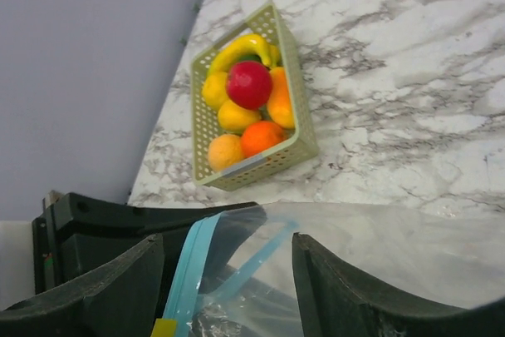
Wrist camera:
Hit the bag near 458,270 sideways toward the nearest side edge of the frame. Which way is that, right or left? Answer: right
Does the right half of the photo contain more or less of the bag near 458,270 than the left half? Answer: more
